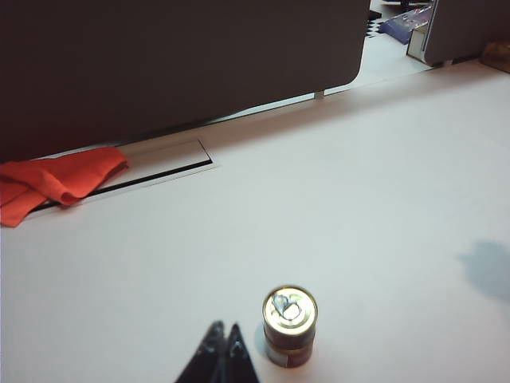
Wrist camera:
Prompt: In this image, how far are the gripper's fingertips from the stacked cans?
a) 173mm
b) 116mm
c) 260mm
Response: c)

